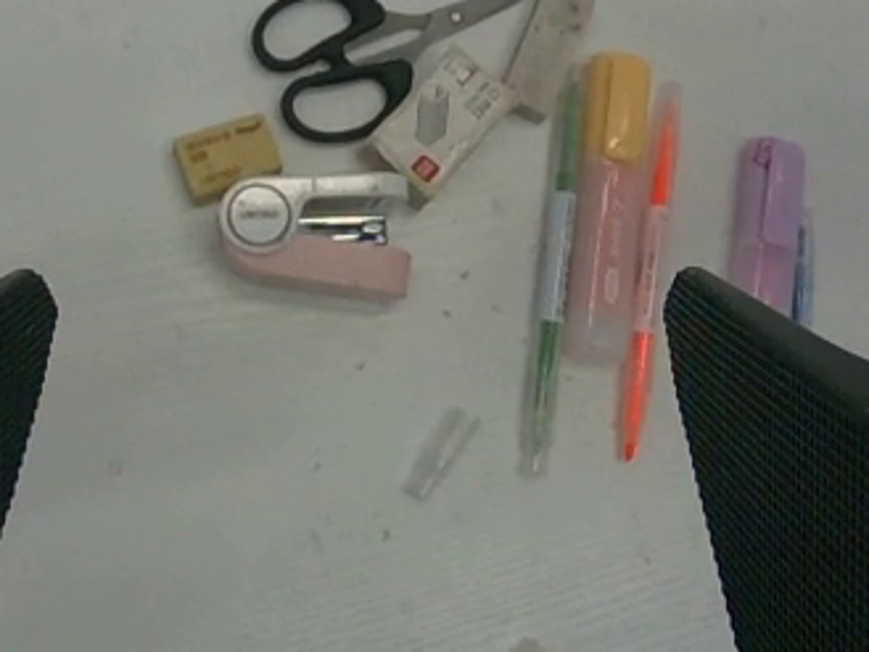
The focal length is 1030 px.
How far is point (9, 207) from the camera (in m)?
0.342
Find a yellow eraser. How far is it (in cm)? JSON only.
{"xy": [231, 151], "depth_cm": 35.0}
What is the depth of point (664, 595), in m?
0.357
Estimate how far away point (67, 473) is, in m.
0.325
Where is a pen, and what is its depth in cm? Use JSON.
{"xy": [640, 362], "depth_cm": 37.2}
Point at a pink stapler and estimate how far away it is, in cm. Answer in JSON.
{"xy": [294, 230], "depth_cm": 33.4}
